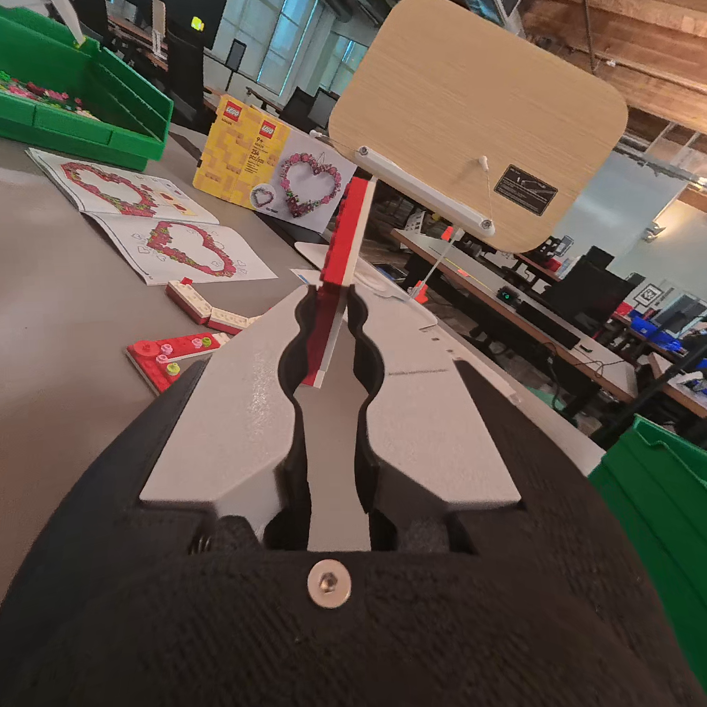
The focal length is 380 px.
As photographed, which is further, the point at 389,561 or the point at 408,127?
the point at 408,127

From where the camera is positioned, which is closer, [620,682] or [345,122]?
[620,682]

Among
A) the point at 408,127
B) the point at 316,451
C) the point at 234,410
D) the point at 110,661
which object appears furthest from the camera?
the point at 408,127

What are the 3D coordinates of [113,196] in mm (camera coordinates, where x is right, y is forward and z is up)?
(-266, 389, 174)

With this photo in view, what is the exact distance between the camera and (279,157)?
56.0 centimetres

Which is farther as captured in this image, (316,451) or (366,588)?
(316,451)

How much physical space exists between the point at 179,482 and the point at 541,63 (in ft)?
2.037

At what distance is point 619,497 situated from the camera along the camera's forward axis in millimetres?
342

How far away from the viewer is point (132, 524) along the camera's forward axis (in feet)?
0.203

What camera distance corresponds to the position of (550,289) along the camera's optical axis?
8.682ft

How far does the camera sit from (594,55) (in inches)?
166.78

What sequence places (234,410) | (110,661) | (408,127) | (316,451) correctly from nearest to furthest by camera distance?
(110,661) < (234,410) < (316,451) < (408,127)

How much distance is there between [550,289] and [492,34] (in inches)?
97.29

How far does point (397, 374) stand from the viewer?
0.305 feet

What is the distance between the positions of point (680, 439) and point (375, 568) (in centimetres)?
42.9

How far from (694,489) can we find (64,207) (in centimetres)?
56.5

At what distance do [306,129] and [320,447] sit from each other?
4.546 meters

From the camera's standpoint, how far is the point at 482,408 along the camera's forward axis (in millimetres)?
85

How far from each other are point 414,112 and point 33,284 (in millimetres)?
480

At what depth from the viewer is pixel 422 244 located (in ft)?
6.141

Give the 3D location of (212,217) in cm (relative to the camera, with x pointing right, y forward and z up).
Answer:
(-18.9, 47.8, 18.2)

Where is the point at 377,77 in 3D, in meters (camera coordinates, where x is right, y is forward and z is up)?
(0.031, 0.491, 0.380)

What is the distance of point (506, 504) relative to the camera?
6.8 cm
